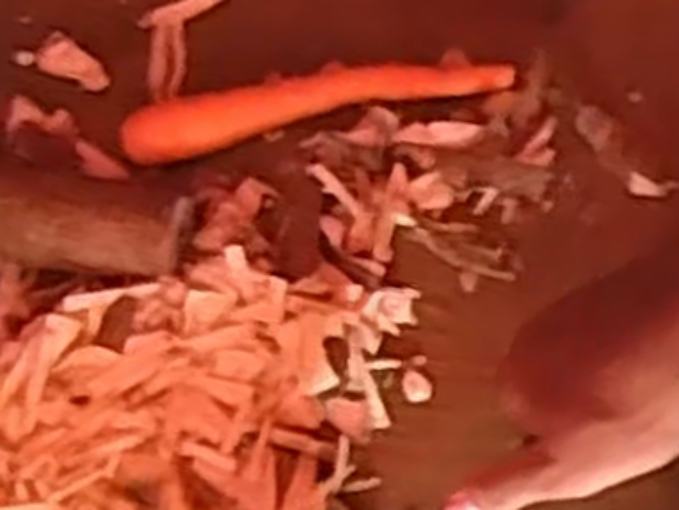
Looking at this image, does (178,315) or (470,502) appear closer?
(470,502)

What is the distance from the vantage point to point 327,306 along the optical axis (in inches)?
25.29

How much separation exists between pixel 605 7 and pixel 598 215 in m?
0.106

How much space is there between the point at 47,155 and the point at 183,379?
13.5 centimetres

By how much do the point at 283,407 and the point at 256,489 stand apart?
0.130ft

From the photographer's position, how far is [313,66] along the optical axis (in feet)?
2.327

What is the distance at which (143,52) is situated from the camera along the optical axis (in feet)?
2.310

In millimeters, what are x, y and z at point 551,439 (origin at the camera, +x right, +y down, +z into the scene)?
(78, 68, 522)

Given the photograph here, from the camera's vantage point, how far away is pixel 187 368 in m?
0.643

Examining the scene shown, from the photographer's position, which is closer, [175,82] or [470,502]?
[470,502]

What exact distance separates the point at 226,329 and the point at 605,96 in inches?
8.32

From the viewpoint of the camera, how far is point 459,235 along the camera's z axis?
66.4 cm

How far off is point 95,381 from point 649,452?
0.262m

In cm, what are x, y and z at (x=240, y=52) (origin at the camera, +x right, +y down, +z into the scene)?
(-5.0, -10.2, 71.3)

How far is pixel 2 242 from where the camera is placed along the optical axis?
0.657 metres

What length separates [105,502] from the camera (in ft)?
2.080

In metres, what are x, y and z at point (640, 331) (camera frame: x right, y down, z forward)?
(0.103, 0.026, 0.482)

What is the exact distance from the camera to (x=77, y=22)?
71.4 cm

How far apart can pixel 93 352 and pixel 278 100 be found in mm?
144

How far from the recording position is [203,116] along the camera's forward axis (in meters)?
0.667
